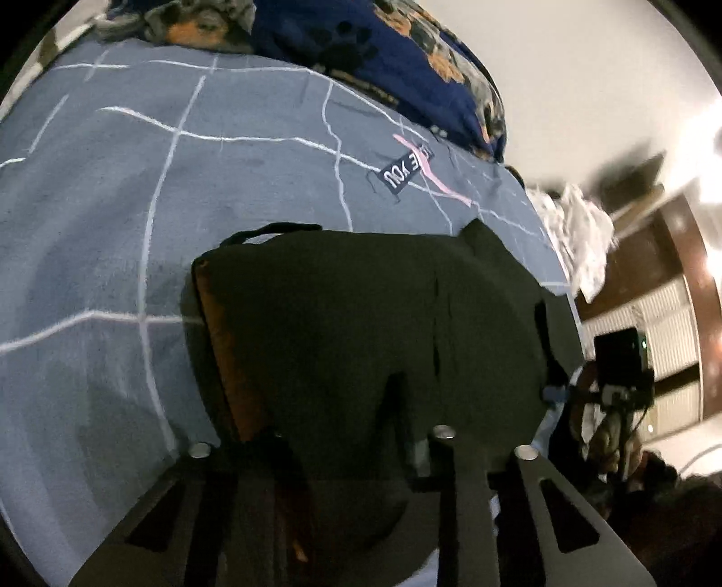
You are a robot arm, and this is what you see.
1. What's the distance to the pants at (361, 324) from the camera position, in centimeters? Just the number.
10.1
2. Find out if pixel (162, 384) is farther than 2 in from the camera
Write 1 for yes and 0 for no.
1
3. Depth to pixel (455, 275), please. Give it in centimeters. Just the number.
17.1
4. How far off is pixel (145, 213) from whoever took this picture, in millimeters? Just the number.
96
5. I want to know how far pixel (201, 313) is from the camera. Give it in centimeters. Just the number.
10.1
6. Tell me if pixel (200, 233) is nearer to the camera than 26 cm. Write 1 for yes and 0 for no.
1
